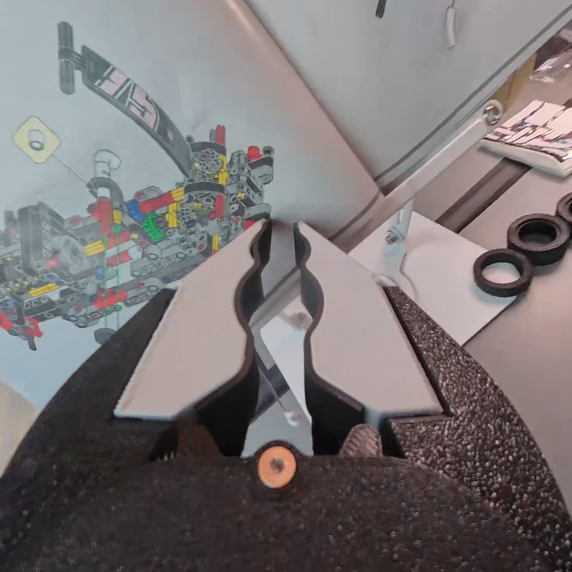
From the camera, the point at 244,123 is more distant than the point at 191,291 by 4 centimetres.
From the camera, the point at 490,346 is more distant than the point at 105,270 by 11 centimetres.
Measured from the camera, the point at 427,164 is 16 centimetres away.
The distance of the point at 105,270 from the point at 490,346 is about 28 centimetres.
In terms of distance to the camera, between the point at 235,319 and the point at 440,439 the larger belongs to the point at 235,319.
